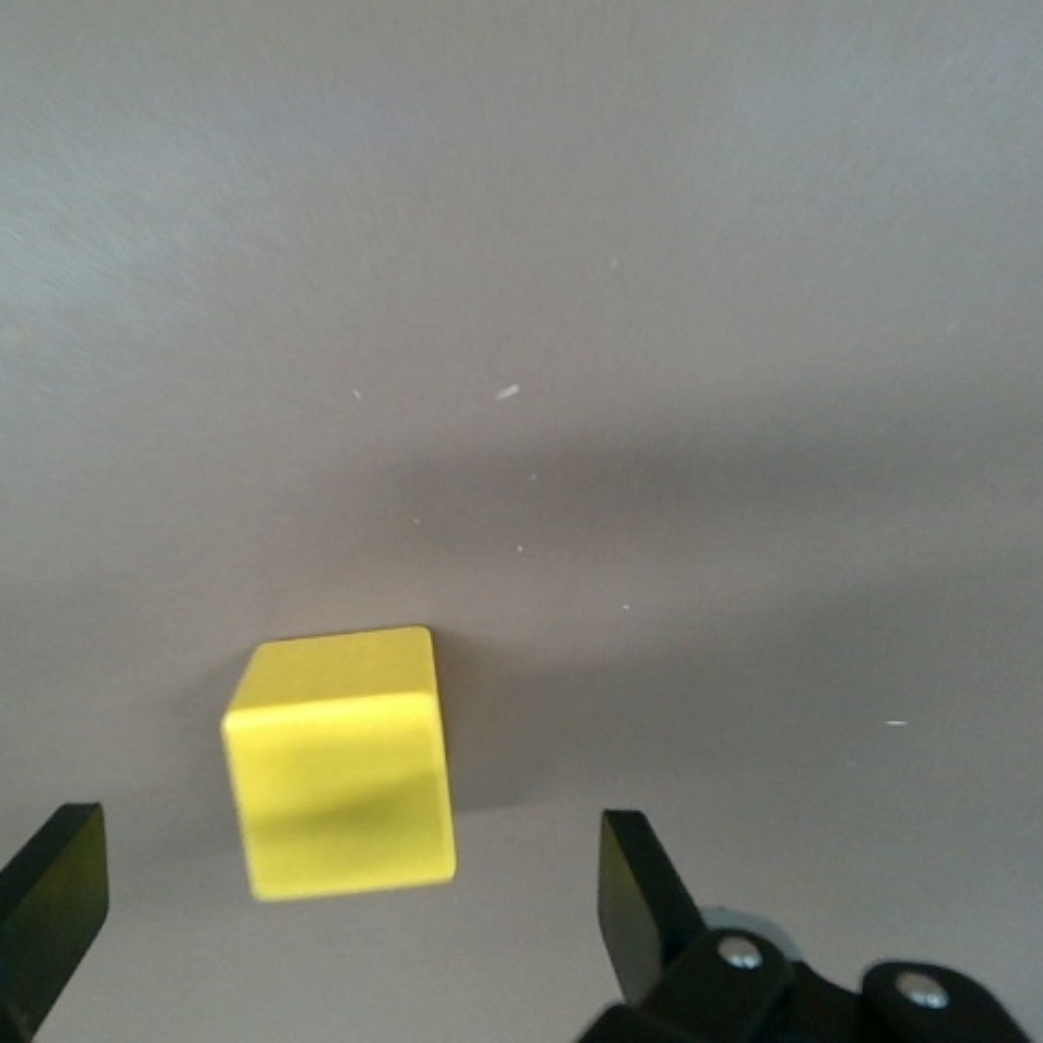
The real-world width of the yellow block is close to 5 cm.
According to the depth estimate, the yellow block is 19 cm from the camera.
